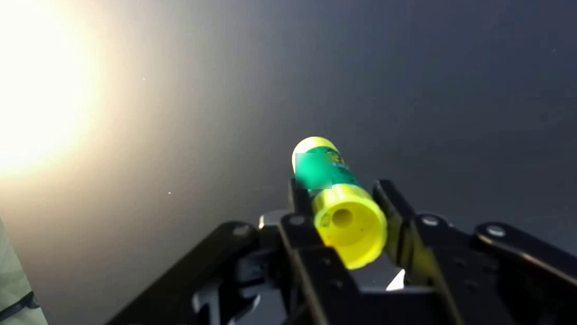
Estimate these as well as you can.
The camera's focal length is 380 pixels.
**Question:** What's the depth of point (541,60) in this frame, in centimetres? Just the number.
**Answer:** 32.0

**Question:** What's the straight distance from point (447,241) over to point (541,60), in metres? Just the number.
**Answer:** 0.278

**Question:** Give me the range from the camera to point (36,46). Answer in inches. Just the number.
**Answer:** 13.9

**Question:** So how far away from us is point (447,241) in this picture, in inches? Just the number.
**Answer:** 4.6

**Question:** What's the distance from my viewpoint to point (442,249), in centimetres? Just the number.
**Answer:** 10.5

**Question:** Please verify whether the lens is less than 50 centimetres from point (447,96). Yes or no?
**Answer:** yes

